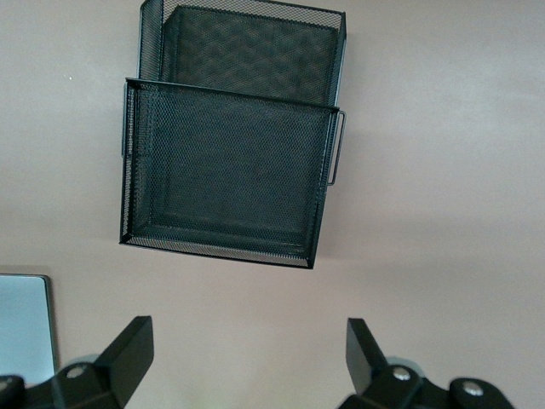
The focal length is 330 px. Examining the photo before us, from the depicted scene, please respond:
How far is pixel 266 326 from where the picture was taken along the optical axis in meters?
0.596

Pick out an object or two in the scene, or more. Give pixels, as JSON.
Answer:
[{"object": "mesh tray", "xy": [230, 180]}]

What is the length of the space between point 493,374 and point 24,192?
90.0 cm

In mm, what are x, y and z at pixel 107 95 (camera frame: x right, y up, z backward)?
(-265, 175, -520)

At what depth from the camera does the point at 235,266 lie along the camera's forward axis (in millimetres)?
574

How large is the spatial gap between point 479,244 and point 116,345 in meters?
0.602

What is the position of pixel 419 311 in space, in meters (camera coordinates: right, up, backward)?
(0.259, -0.189, -0.586)

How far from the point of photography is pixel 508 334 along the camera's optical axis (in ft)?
1.949

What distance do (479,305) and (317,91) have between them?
0.470 meters

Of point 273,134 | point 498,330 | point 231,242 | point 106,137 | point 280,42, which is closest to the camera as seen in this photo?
point 273,134

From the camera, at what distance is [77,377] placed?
0.103 m

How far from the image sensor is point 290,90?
0.515 meters

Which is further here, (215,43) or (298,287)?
(298,287)

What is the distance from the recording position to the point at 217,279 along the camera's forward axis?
579 millimetres

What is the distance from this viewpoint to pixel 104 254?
573 mm

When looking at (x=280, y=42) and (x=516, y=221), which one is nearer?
(x=280, y=42)

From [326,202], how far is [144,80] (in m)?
0.324

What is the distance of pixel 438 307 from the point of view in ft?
1.918
